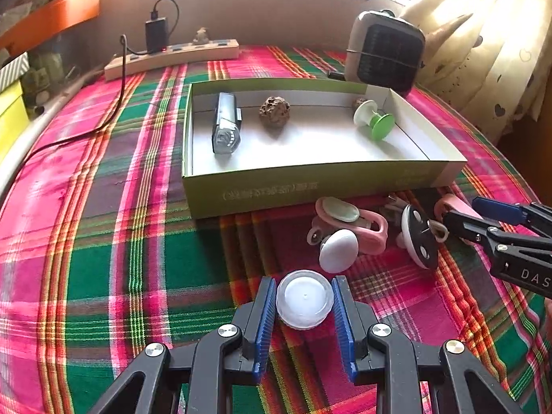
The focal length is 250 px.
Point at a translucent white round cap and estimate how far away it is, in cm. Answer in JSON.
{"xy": [304, 299], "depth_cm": 11.0}
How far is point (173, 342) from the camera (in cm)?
10.0
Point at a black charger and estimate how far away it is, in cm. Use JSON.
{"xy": [156, 34], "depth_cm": 27.6}
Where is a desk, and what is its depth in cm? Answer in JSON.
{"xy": [103, 252], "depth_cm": 11.7}
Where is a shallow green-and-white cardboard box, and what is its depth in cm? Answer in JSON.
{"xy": [302, 185], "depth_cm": 15.0}
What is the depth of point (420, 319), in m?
0.130
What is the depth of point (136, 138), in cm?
18.6
